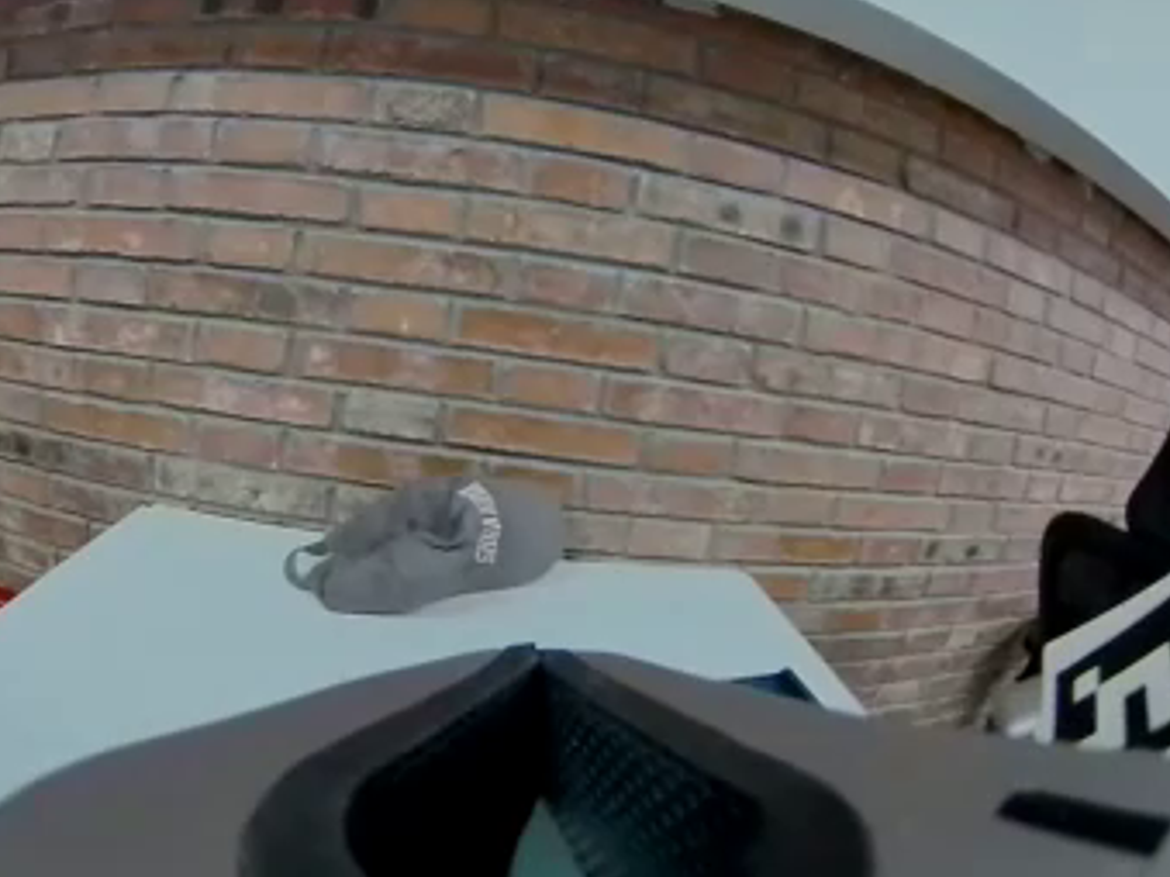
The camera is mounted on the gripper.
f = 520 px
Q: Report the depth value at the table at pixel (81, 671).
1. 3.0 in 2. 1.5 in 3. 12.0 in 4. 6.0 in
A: 3
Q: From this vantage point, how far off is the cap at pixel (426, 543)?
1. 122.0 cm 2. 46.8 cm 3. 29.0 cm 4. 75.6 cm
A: 2
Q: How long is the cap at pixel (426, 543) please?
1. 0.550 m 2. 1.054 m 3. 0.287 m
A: 3
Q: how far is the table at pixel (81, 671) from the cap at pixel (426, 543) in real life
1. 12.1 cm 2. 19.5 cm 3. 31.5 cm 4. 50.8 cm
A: 3
